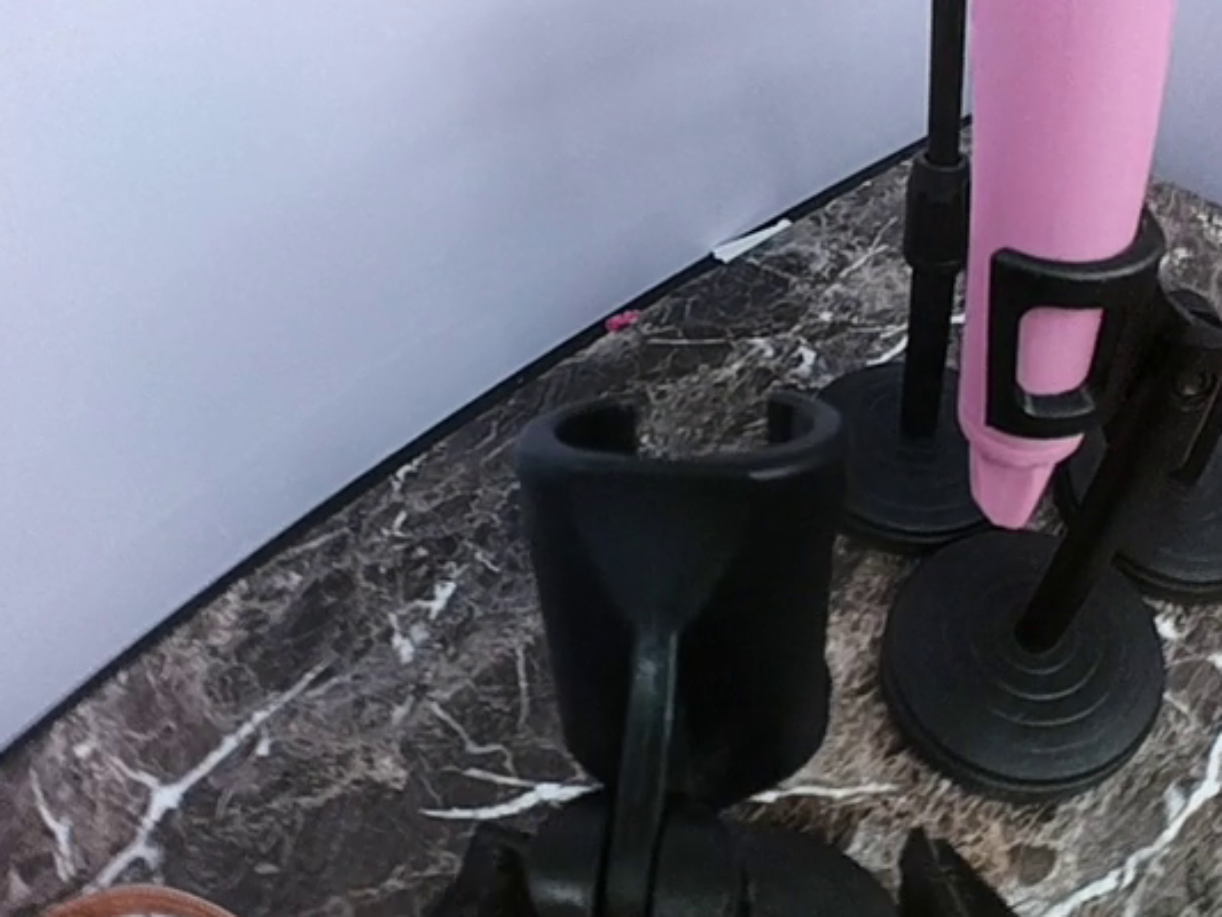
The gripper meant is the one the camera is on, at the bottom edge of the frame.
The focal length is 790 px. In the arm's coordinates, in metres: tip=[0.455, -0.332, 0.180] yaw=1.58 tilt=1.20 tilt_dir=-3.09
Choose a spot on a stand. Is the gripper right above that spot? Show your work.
Stand: at (909, 500)
Where the gripper would land: (712, 884)
Offset right in the picture ≈ 0.069 m
Offset up in the picture ≈ 0.186 m
Picture right, in the arm's axes = (cos(yaw), sin(yaw)) = (cos(1.58), sin(1.58)) = (-0.009, 1.000)
Picture up, in the arm's axes = (-sin(yaw), cos(yaw)) = (-1.000, -0.009)
Move = offset right × picture right + offset up × picture up = 0.069 × (-0.009, 1.000) + 0.186 × (-1.000, -0.009) = (-0.187, 0.067) m
New position = tip + move = (0.455, -0.332) + (-0.187, 0.067) = (0.268, -0.265) m
Distance to move = √((-0.187)² + 0.067²) = 0.199 m
Lined up (within 0.02 m)? 0.199 ≥ 0.02, so no
